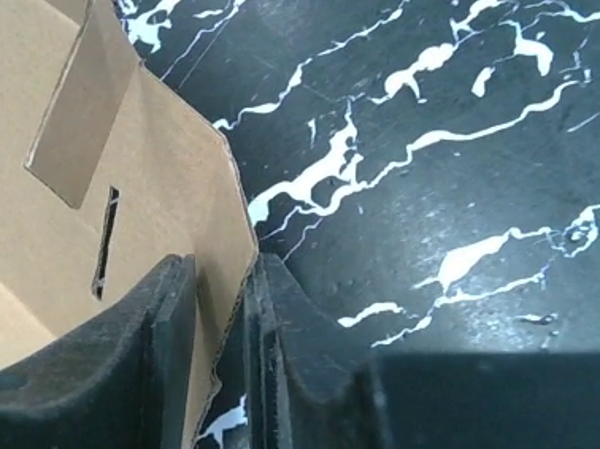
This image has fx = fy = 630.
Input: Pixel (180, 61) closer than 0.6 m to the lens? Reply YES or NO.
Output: YES
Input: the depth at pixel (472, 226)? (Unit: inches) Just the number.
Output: 8.6
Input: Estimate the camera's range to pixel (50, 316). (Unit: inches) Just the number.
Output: 8.9
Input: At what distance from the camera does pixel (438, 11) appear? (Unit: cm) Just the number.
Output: 23.5
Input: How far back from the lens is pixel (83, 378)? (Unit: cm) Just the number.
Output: 7.0
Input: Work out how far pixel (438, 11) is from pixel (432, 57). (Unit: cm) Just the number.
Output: 1.9
